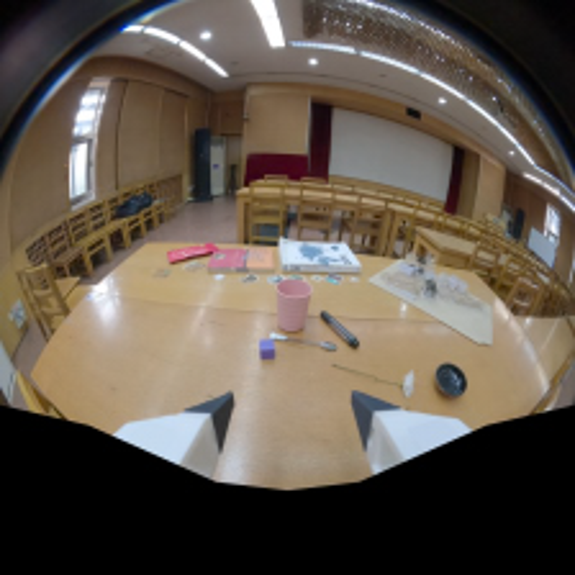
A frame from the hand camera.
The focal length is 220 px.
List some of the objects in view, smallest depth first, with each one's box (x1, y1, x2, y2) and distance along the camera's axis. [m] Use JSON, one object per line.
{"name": "black bowl", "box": [436, 365, 467, 398], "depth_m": 0.374}
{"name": "purple cube", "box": [259, 339, 275, 359], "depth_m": 0.425}
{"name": "pink cup", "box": [277, 280, 313, 331], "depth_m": 0.521}
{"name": "black marker", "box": [321, 311, 359, 349], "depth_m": 0.530}
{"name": "red book", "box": [208, 249, 249, 275], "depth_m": 0.755}
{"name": "orange book", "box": [246, 246, 275, 272], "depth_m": 0.778}
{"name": "red book", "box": [167, 244, 218, 264], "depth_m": 0.790}
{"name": "wooden chair", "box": [298, 187, 334, 241], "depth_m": 2.233}
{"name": "wooden chair", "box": [249, 185, 285, 244], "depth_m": 2.370}
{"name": "wooden chair", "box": [339, 195, 385, 254], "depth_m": 2.520}

